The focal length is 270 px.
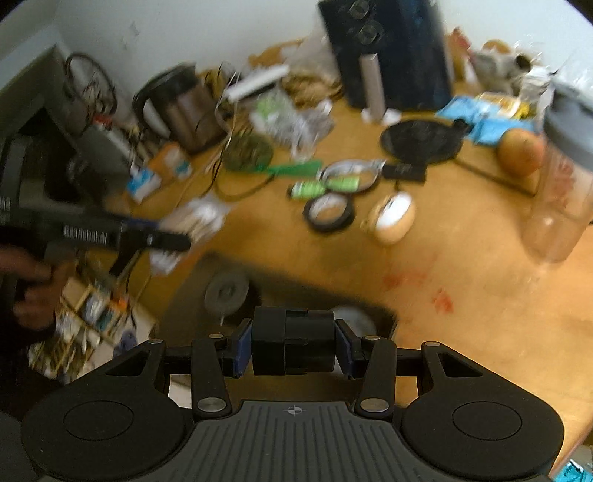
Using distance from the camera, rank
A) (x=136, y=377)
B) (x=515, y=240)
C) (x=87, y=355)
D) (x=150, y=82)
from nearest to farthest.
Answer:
(x=136, y=377), (x=515, y=240), (x=150, y=82), (x=87, y=355)

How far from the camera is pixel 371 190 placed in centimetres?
39.4

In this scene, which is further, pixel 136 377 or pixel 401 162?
pixel 401 162

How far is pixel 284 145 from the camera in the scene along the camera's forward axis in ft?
1.821

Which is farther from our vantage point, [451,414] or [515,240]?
[515,240]

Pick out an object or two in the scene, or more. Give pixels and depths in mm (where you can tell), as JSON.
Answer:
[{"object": "grey disc", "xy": [227, 292], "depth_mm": 309}, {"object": "dark container", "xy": [281, 292]}]

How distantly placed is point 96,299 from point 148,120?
136.2 cm

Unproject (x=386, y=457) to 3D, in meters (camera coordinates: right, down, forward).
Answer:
(0.017, 0.038, 0.041)

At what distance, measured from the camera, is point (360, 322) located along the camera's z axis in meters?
0.215

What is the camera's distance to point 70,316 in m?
1.324

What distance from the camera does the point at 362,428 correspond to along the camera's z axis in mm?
50

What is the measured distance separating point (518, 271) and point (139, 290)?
1.908 ft

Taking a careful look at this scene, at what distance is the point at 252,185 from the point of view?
509mm

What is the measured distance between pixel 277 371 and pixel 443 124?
504 millimetres

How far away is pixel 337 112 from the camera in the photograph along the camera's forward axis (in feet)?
1.928

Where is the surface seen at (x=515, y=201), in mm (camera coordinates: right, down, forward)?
(307, -79, 289)

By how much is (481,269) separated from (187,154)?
75.9 centimetres

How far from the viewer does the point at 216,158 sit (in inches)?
25.61
